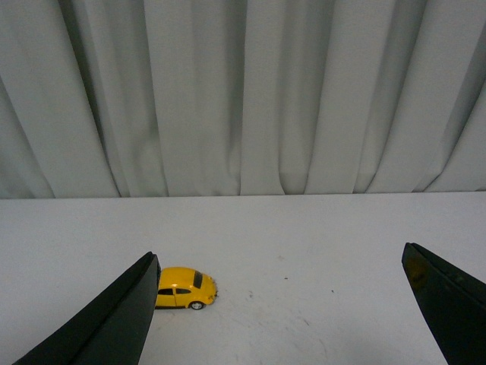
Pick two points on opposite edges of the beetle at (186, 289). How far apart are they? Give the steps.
Physical size: about 4.8 cm
Opposite edges: (186, 308), (187, 267)
Apparent size = sqrt((187 - 186)^2 + (308 - 267)^2) = 41 px
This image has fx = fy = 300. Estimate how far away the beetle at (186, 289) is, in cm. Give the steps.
Depth = focal length * physical size / apparent size = 300 * 4.8 / 41 = 35.1 cm
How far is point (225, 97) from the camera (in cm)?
44.7
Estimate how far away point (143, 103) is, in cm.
45.5
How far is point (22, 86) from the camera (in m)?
0.421
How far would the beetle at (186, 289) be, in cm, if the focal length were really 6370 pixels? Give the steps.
Depth = focal length * physical size / apparent size = 6370 * 4.8 / 41 = 745.8 cm
